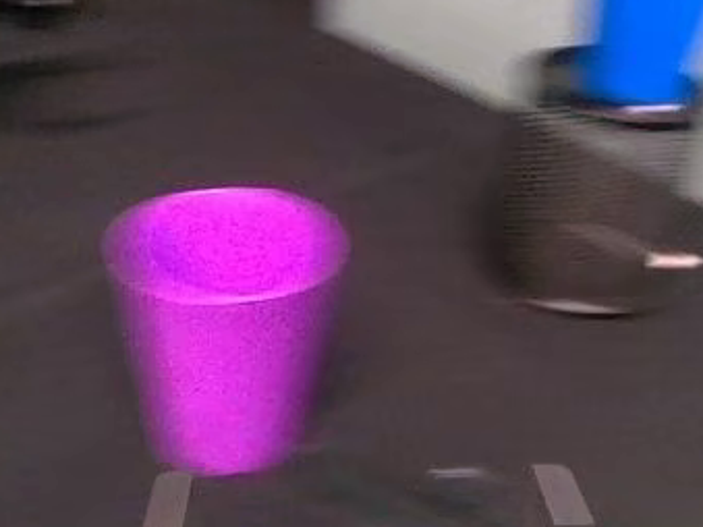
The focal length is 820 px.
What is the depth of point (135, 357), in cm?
32.6
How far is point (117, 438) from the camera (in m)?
0.29
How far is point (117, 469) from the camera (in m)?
0.28
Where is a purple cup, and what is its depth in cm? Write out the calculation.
Pixel: (225, 272)
Opposite edges: (211, 190), (279, 462)
Span in pixels = sqrt((279 - 211)**2 + (462 - 190)**2) = 280 px
Actual span ~ 9.7 cm
Distance = focal length * actual span / span in pixels = 820 * 9.7 / 280 = 28.4 cm
